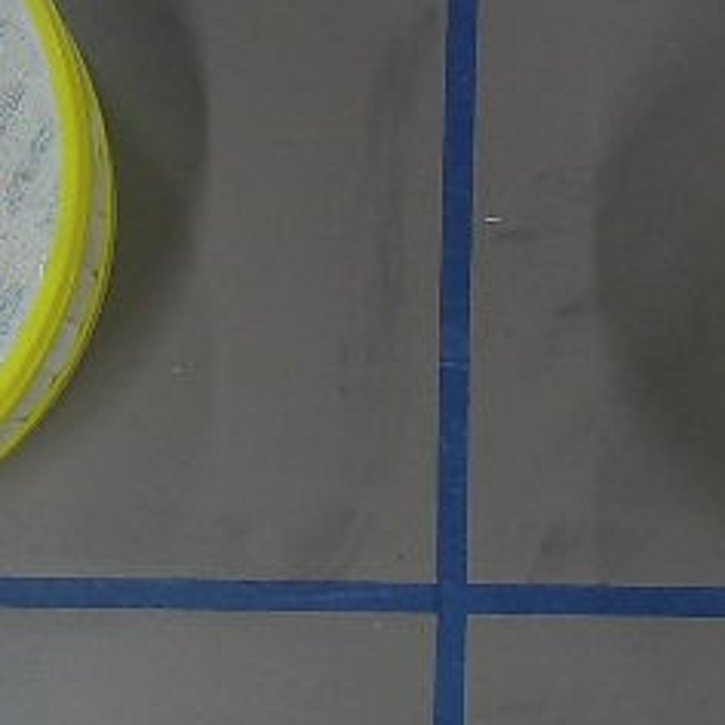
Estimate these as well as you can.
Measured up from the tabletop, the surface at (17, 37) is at 2.3 inches.
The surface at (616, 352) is 0.0 inches above the tabletop.
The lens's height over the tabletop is 18.3 inches.
